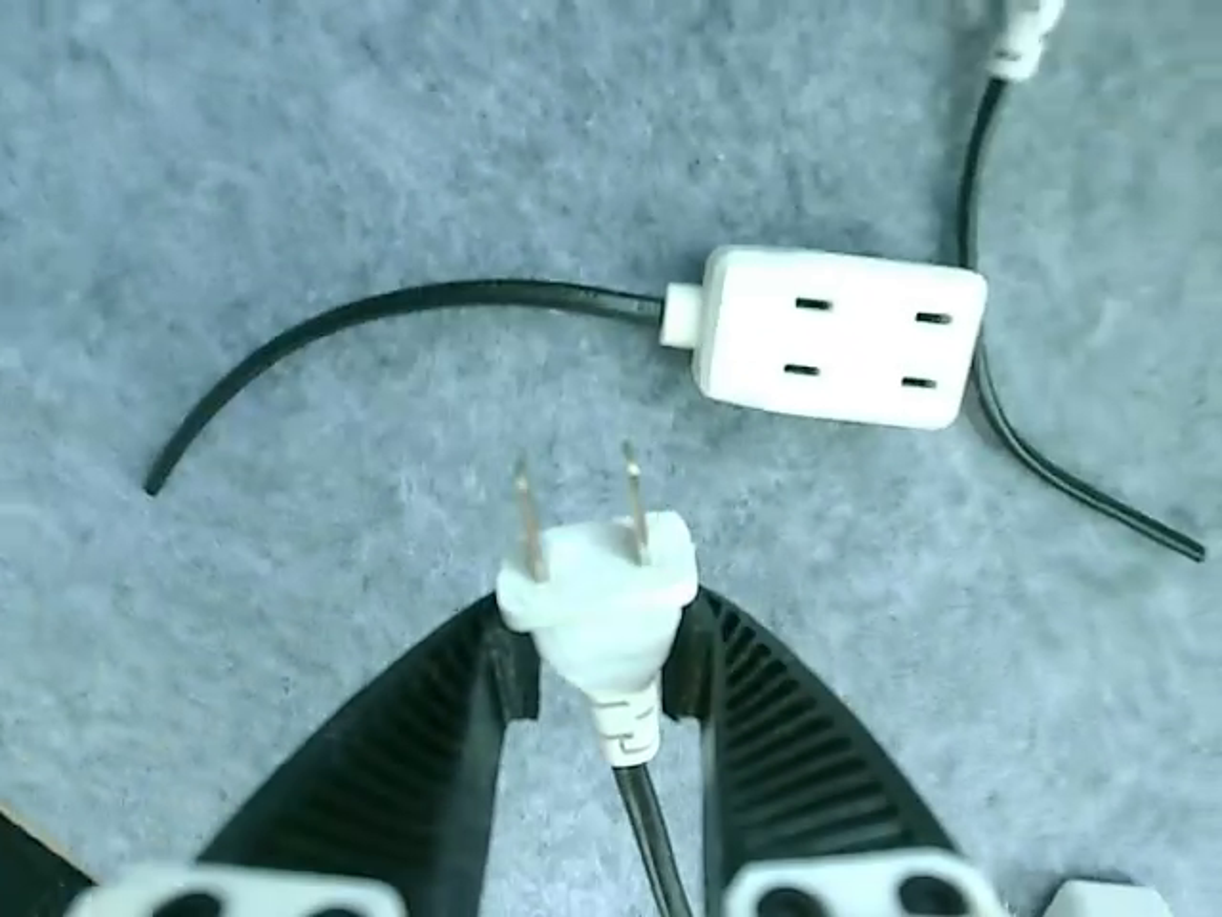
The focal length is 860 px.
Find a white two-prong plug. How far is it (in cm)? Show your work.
Pixel: (600, 591)
Endpoints: (498, 583), (680, 618)
Apparent span = √((680 − 498)² + (618 − 583)²) = 185 px
Actual span ≈ 2.4 cm
Distance = focal length × actual span / apparent span = 860 × 2.4 / 185 = 11.2 cm
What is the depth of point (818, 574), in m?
0.201
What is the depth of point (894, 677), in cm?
21.4
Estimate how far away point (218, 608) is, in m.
0.206
